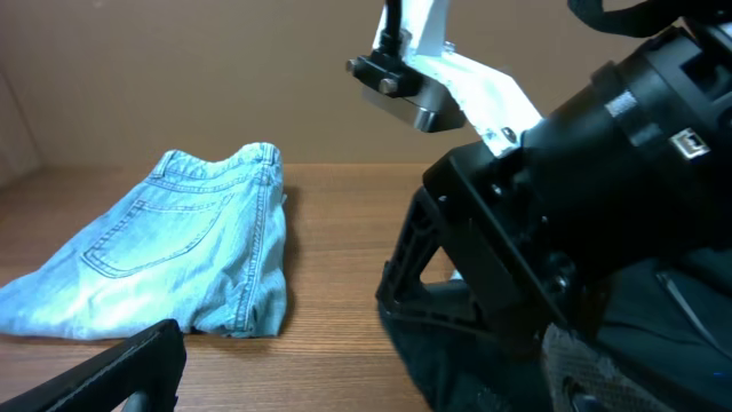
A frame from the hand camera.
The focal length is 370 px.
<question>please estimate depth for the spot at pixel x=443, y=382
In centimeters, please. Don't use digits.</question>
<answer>twenty-seven centimetres</answer>
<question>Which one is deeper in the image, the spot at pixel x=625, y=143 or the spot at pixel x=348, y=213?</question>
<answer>the spot at pixel x=348, y=213</answer>
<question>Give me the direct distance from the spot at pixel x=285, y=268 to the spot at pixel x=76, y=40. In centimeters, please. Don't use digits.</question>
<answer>forty-seven centimetres</answer>
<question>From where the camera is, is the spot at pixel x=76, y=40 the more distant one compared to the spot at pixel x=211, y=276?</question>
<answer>yep</answer>
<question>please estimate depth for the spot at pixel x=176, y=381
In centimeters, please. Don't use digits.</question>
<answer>nine centimetres</answer>
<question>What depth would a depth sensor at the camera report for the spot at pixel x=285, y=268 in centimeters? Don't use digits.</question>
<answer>thirty-nine centimetres</answer>
